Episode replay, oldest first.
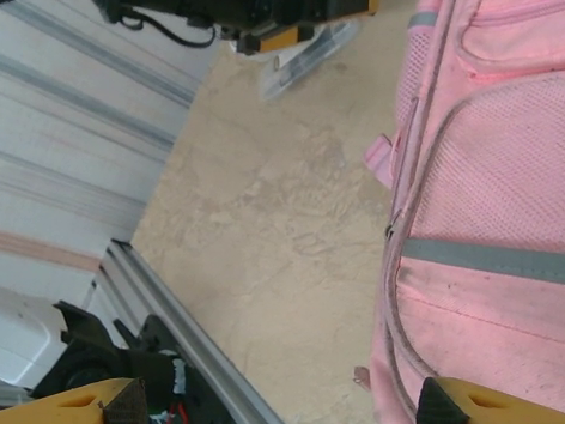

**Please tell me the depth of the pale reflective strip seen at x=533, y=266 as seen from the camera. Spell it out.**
eighteen centimetres

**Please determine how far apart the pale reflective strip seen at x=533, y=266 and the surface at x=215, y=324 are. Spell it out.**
thirty-five centimetres

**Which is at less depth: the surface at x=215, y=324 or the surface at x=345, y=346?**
the surface at x=345, y=346

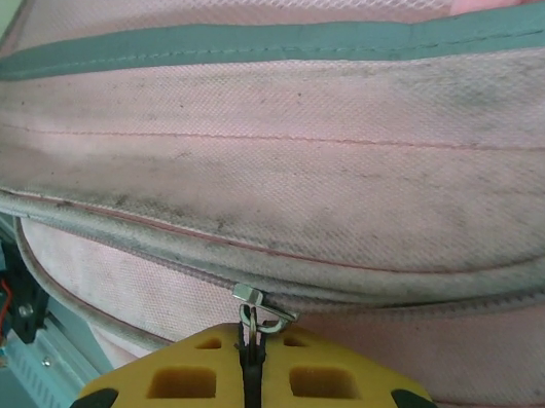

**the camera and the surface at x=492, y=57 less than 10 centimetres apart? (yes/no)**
yes

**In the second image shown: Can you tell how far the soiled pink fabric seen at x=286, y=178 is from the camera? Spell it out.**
nine centimetres

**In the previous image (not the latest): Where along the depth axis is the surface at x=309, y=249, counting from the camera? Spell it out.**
forty-one centimetres

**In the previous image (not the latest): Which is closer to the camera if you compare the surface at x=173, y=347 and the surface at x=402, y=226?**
the surface at x=402, y=226

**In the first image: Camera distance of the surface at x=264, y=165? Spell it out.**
fifty centimetres

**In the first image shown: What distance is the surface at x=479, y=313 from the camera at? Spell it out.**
nineteen centimetres

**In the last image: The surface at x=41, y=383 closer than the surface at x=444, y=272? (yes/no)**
no

